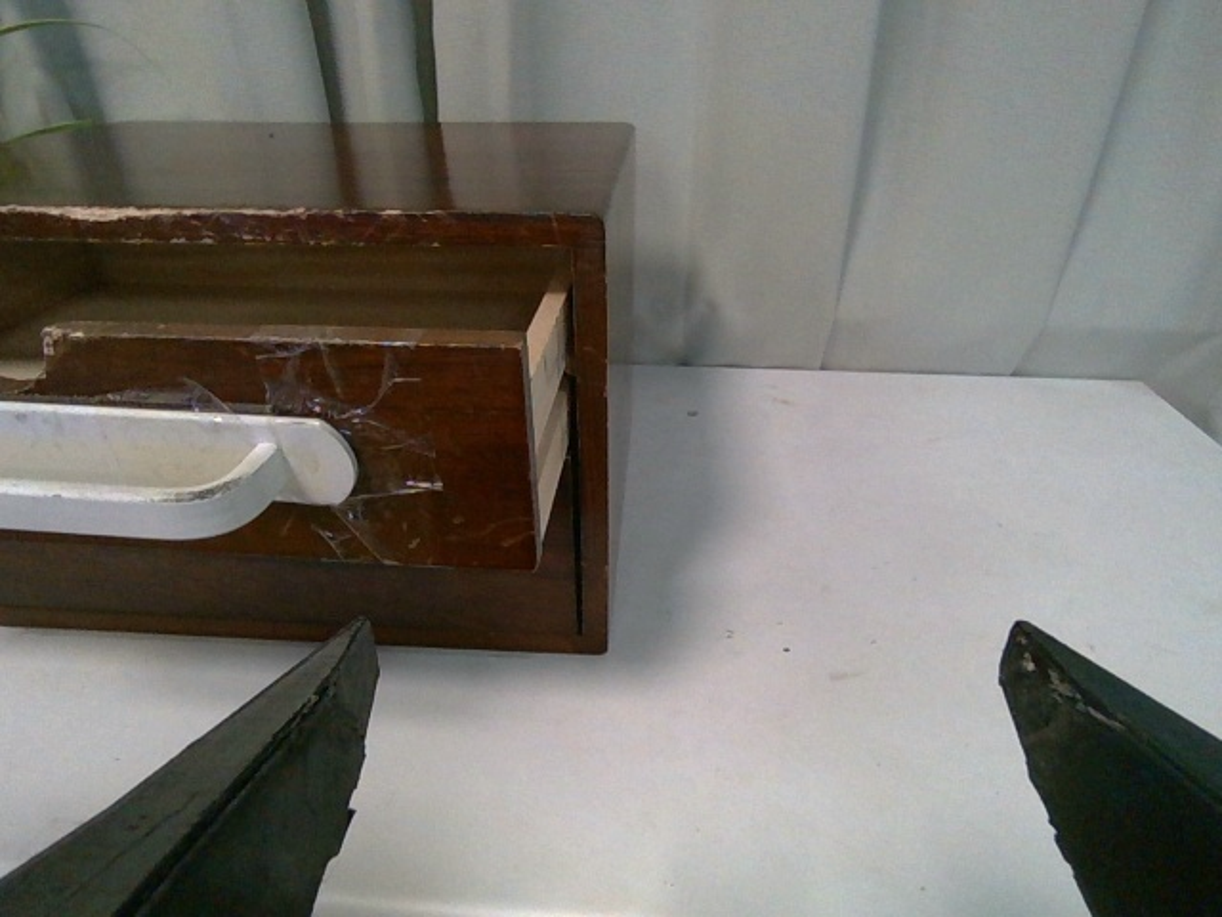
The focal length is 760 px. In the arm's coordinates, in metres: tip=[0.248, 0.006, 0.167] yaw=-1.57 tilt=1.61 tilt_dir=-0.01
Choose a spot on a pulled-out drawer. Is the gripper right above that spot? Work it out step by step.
Pulled-out drawer: pixel (422, 449)
Spot straight below the gripper: below the image
Error right in the image ≈ -0.062 m
Error up in the image ≈ 0.117 m
Image right, in the arm's axes = (cos(yaw), sin(yaw)) = (cos(-1.57), sin(-1.57)) = (0.001, -1.000)
Image up, in the arm's axes = (-sin(yaw), cos(yaw)) = (1.000, 0.001)
Move = error right × image right + error up × image up = -0.062 × (0.001, -1.000) + 0.117 × (1.000, 0.001) = (0.117, 0.062) m
Target = tip + move = (0.248, 0.006) + (0.117, 0.062) = (0.365, 0.068) m
Length of the move = √(0.117² + 0.062²) = 0.132 m
Lined up (within 0.02 m)? 0.132 ≥ 0.02, so no
